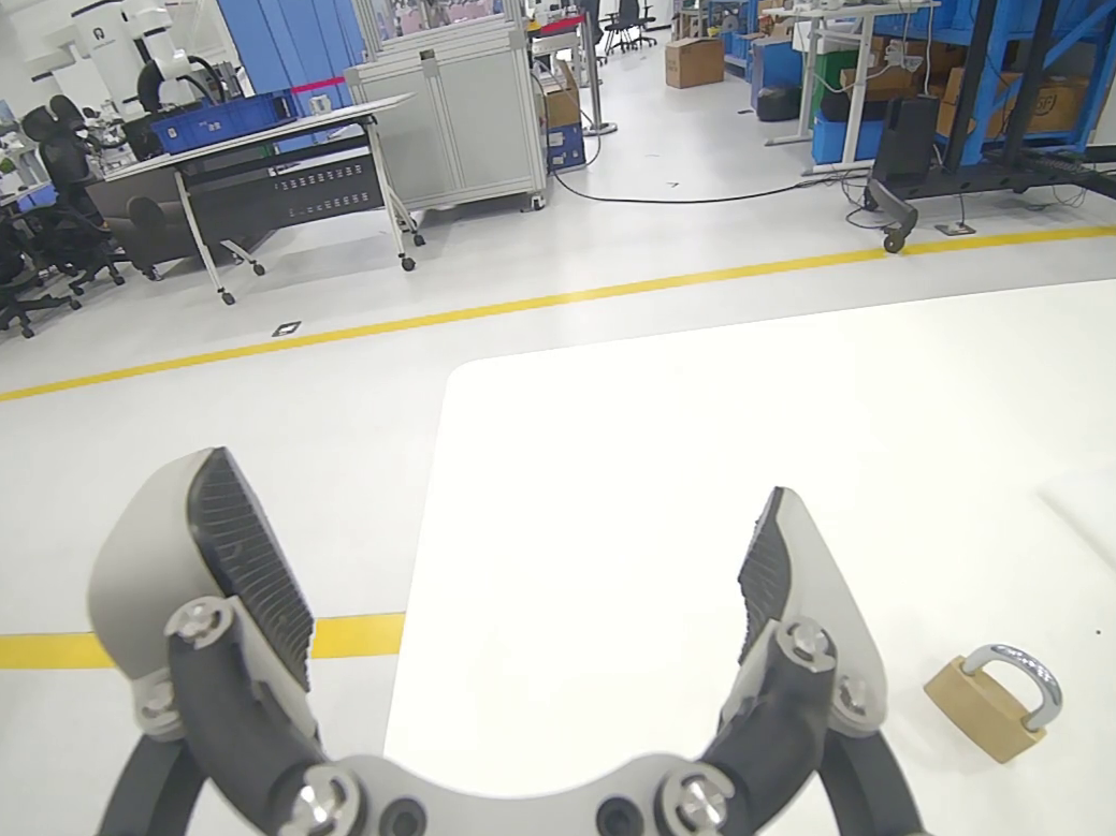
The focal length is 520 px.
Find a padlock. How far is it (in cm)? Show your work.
Position in the image: (999, 700)
Opposite edges: (961, 657), (1042, 738)
Size in the image = √((1042 - 961)² + (738 - 657)²) = 115 px
Physical size ≈ 4.5 cm
Distance = focal length × physical size / size in the image = 520 × 4.5 / 115 = 20.3 cm
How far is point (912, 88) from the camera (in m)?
2.45
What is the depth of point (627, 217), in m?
2.70
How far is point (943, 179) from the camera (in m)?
2.01
